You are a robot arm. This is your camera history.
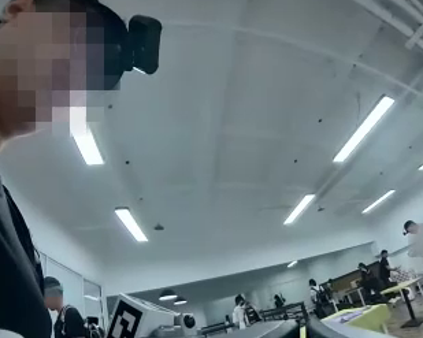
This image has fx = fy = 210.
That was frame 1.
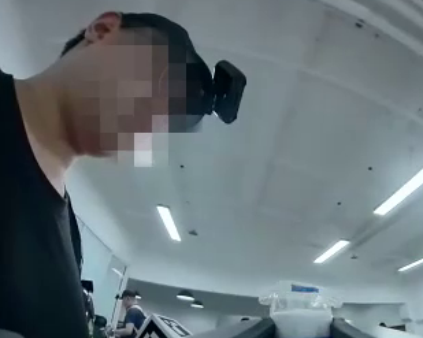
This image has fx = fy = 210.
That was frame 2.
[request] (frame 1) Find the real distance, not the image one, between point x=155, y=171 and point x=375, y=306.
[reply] About 400 cm.
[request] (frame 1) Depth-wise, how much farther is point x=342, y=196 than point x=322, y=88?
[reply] About 210 cm.
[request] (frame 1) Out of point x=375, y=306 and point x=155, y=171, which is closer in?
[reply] Point x=375, y=306.
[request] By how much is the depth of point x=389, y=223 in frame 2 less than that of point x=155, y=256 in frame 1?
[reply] 176 cm.
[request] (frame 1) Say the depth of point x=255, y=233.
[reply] About 515 cm.
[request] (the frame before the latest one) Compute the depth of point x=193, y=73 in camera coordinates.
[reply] About 271 cm.
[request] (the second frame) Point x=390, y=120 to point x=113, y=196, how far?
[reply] About 565 cm.
